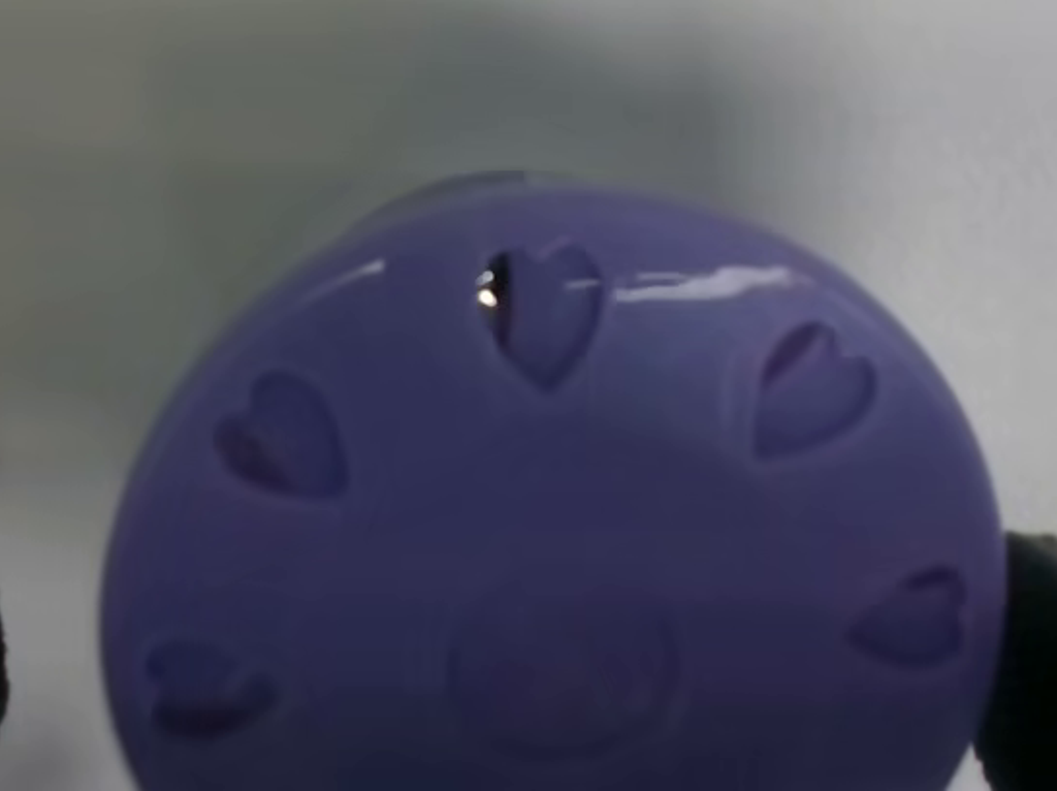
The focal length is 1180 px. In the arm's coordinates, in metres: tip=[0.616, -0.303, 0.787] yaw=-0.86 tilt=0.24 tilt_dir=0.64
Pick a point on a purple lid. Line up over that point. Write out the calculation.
Purple lid: at (559, 520)
Going straight down, the gripper lands at: (489, 620)
Gap right in the image ≈ 0.003 m
Gap up in the image ≈ 0.020 m
Image right, in the arm's axes = (cos(yaw), sin(yaw)) = (cos(-0.86), sin(-0.86)) = (0.652, -0.758)
Image up, in the arm's axes = (-sin(yaw), cos(yaw)) = (0.758, 0.652)
Move = gap right * image right + gap up * image up = 0.003 * (0.652, -0.758) + 0.020 * (0.758, 0.652) = (0.017, 0.011) m
New position = tip + move = (0.616, -0.303) + (0.017, 0.011) = (0.633, -0.292) m
Length of the move = sqrt(0.017^2 + 0.011^2) = 0.02025 m
Lined up already (within 0.02 m)? 0.02025 >= 0.02, so no
